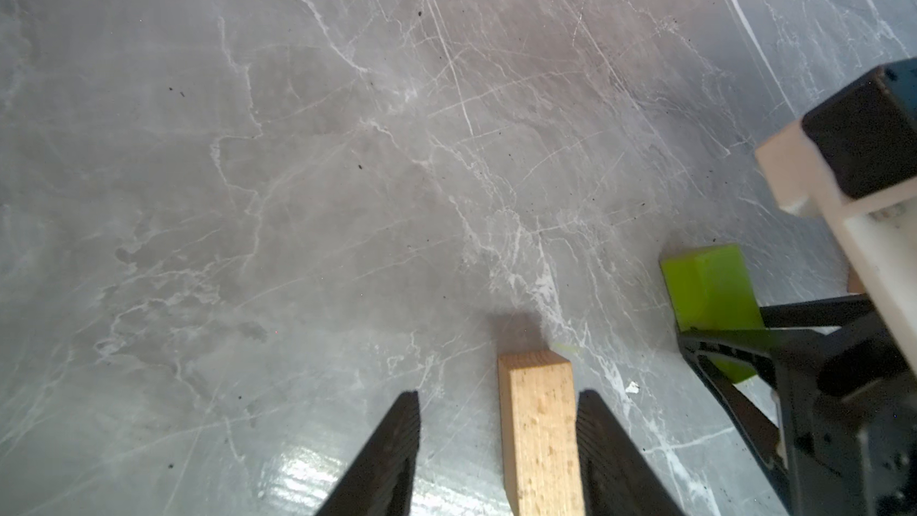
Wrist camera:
Q: how far are the fingertips from the tan block near [535, 377]?
[a] 7 centimeters
[b] 23 centimeters
[c] 13 centimeters
a
